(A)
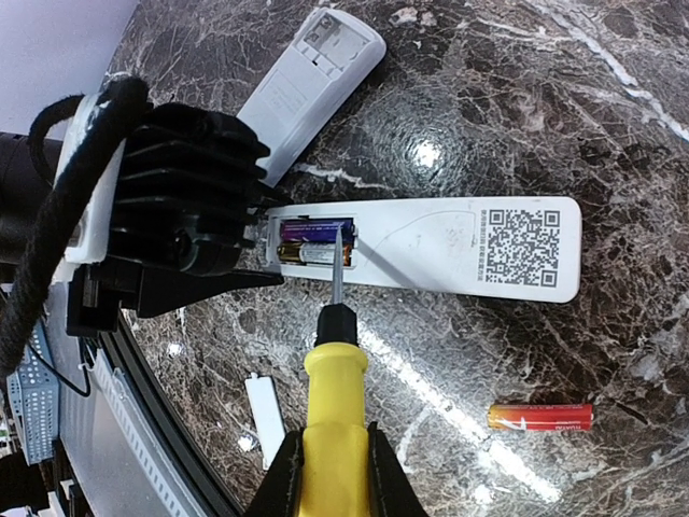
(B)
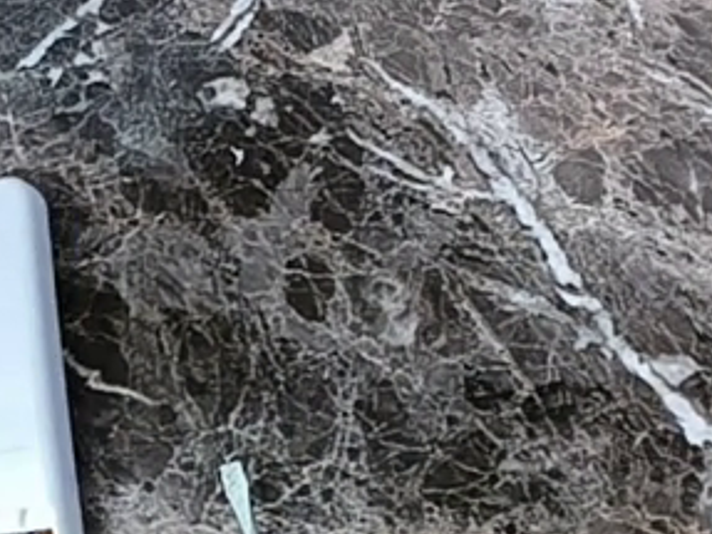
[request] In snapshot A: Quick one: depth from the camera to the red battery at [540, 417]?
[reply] 12 cm
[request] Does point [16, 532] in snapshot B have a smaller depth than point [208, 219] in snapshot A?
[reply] no
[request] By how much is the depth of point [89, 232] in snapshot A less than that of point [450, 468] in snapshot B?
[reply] 15 cm
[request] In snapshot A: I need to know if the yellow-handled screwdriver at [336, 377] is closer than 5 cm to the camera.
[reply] no
